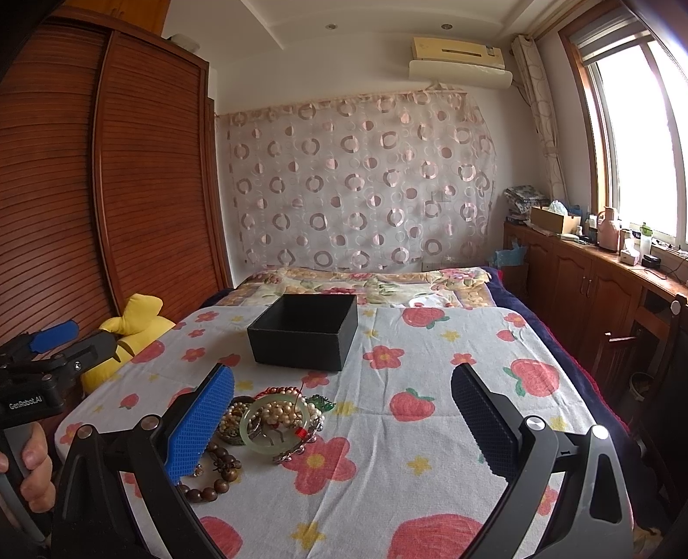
The depth of point <227, 158> is 208 centimetres.
The image puts point <257, 224> at a depth of 225 centimetres.
From where the picture was taken, point <357, 270> is about 228 centimetres away.
Of the two, point <504, 391> and point <513, 215>, the one nearest the camera is point <504, 391>.
The camera is separated from point <507, 347> by 33 centimetres.
Point <530, 202> appears at a camera distance of 165 centimetres.
